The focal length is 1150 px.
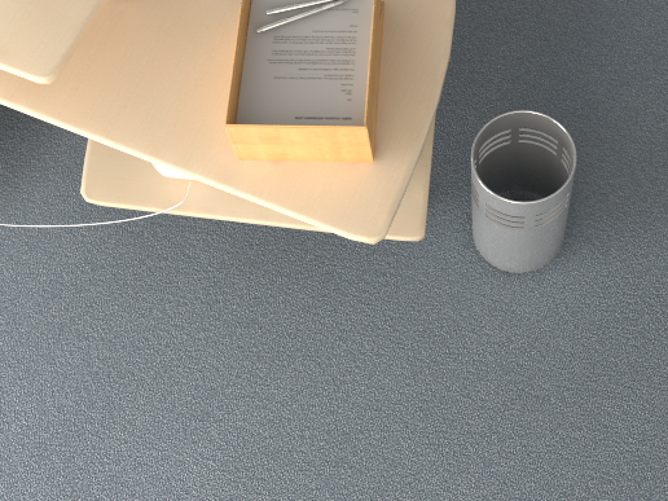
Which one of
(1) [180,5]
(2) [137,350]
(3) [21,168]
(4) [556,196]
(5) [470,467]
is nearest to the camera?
(1) [180,5]

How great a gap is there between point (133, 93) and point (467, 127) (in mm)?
979

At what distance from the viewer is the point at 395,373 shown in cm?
249

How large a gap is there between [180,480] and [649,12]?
1559 mm

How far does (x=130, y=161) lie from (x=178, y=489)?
0.70m

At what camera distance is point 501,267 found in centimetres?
254

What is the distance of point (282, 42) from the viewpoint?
74.6 inches

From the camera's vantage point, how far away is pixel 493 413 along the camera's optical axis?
2.43 meters

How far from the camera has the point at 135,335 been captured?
2595 mm

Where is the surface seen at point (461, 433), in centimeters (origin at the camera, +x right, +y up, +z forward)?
(27, -38, 242)

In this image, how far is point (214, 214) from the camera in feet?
7.79

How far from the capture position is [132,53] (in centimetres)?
201

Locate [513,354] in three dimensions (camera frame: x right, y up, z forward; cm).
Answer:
(39, -22, 247)

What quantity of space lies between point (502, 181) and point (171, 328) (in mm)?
810

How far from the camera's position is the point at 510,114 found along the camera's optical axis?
7.51 feet

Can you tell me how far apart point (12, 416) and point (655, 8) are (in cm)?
178

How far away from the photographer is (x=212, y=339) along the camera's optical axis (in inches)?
101

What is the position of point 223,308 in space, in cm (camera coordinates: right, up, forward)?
(-25, -13, 259)

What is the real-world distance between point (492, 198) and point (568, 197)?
0.58ft

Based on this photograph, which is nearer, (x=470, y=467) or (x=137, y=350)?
(x=470, y=467)

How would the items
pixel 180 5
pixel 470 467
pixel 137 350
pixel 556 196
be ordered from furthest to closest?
pixel 137 350, pixel 470 467, pixel 556 196, pixel 180 5

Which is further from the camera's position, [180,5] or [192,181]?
[192,181]

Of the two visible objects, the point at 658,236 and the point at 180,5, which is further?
the point at 658,236
